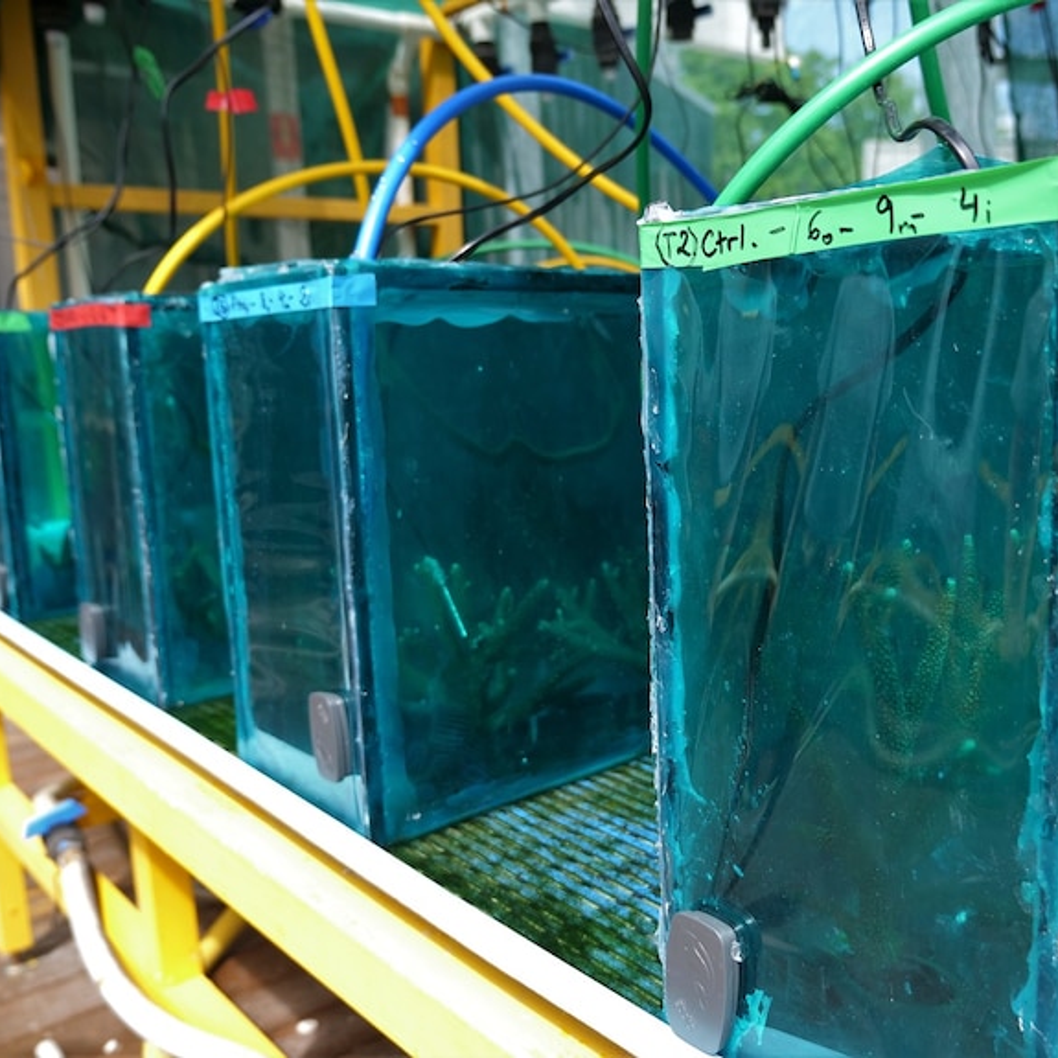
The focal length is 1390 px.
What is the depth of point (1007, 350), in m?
0.490
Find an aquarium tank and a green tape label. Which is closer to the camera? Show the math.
Aquarium tank: pixel (433, 532), depth ≈ 82.8 cm
Green tape label: pixel (911, 212), depth ≈ 49.3 cm
Compare the depths: 49.3 < 82.8
Closer to the camera: green tape label
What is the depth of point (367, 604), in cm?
79.6
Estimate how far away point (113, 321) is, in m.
0.998
